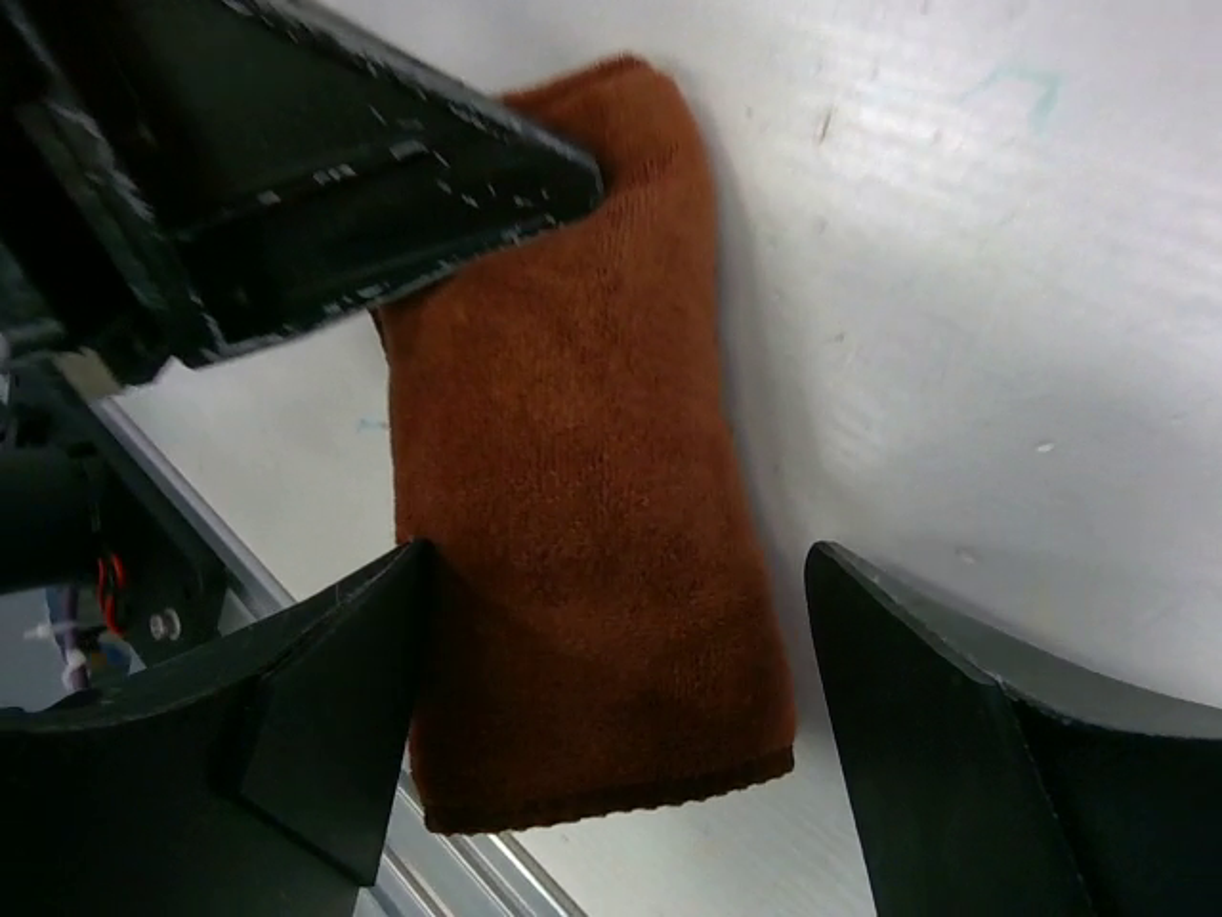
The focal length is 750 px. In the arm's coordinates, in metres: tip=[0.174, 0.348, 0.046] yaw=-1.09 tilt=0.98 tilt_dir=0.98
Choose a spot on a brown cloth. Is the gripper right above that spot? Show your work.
Brown cloth: pixel (608, 677)
Going straight down, the gripper lands at: (619, 560)
Offset right in the image ≈ 0.005 m
Offset up in the image ≈ -0.019 m
Image right, in the arm's axes = (cos(yaw), sin(yaw)) = (cos(-1.09), sin(-1.09)) = (0.462, -0.887)
Image up, in the arm's axes = (-sin(yaw), cos(yaw)) = (0.887, 0.462)
Move = offset right × image right + offset up × image up = 0.005 × (0.462, -0.887) + (-0.019) × (0.887, 0.462) = (-0.015, -0.013) m
Target = tip + move = (0.174, 0.348) + (-0.015, -0.013) = (0.159, 0.335) m
Distance to move = √((-0.015)² + (-0.013)²) = 0.01985 m
Lined up (within 0.02 m)? 0.01985 < 0.02, so yes
